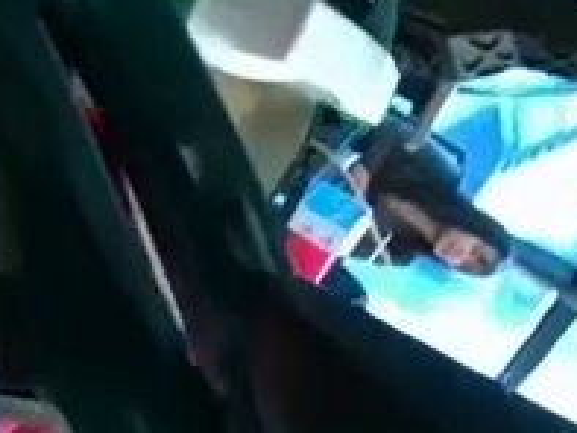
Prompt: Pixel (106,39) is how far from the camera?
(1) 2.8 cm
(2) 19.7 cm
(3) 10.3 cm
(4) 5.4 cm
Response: 3

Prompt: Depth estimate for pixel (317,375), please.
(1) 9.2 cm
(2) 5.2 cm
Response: 1

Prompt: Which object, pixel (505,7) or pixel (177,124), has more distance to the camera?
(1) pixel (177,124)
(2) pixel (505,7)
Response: 2

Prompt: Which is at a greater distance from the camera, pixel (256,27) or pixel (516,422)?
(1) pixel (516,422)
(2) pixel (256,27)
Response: 2

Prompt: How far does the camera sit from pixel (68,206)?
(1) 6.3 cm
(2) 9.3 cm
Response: 2

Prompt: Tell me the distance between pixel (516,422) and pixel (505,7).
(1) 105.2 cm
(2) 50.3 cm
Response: 2

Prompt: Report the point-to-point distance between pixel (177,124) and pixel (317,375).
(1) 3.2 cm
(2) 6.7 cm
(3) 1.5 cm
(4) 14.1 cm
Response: 1

